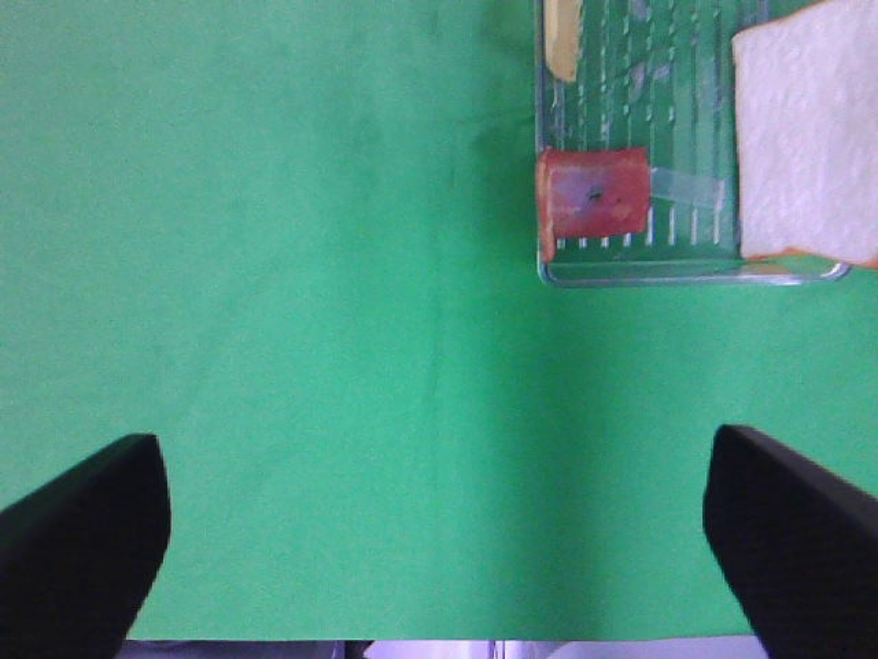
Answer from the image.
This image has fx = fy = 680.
offset from gripper axis to the bread slice at (805,67) (centimeters)	15.4 right, 6.2 up
